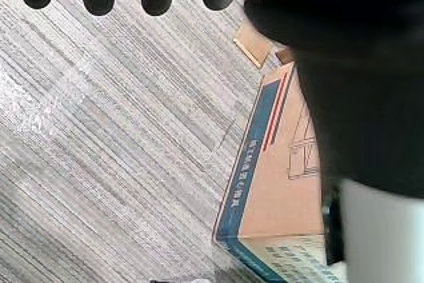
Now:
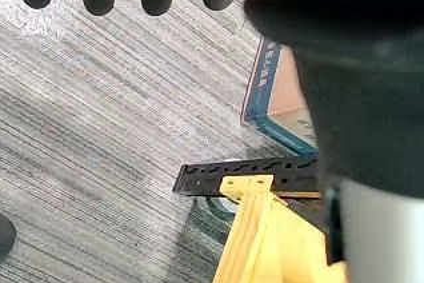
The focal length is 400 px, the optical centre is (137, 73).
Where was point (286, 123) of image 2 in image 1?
[255, 248]
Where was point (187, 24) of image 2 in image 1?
[170, 137]
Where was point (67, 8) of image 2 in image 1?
[62, 110]
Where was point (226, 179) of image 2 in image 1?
out of view
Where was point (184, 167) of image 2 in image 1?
out of view
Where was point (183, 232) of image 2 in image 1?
out of view
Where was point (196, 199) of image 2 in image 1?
out of view
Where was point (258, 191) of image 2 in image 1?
out of view
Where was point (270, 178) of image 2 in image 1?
out of view
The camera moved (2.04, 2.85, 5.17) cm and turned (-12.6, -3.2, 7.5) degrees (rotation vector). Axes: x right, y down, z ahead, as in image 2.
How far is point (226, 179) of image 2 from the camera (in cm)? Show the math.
In image 1: out of view, so can't triangulate
Estimated depth: about 55.6 cm
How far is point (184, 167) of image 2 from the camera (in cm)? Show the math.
In image 1: out of view, so can't triangulate
Estimated depth: about 65.5 cm
